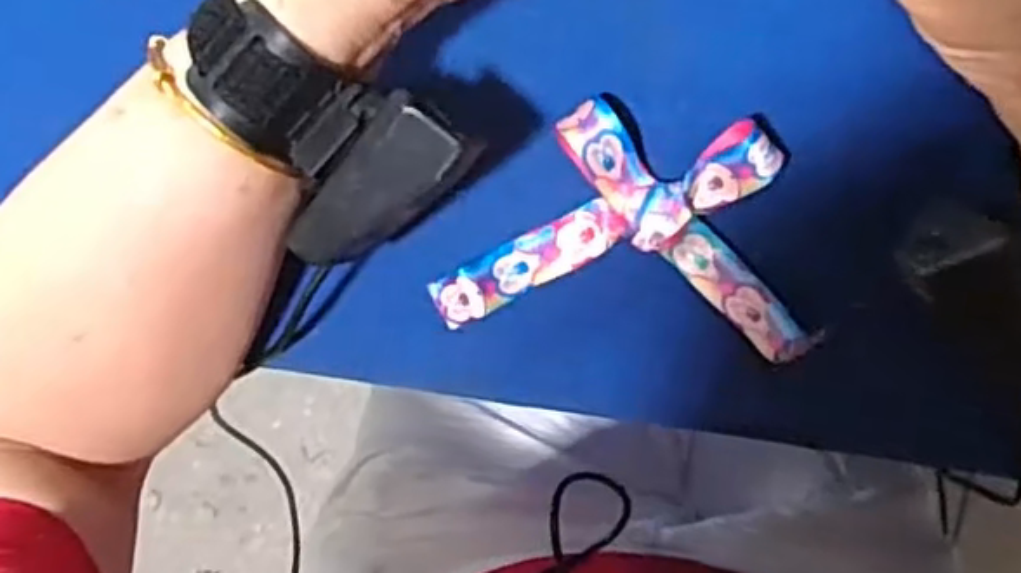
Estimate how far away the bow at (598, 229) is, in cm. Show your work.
Edge pixels: (426, 289), (825, 333)
Actual size ≈ 14.7 cm
Size in the image = √((825 − 426)² + (333 − 289)²) = 401 px
Focal length ≈ 1030 px
Distance = focal length × actual size ÷ size in the image = 1030 × 14.7 ÷ 401 = 37.8 cm
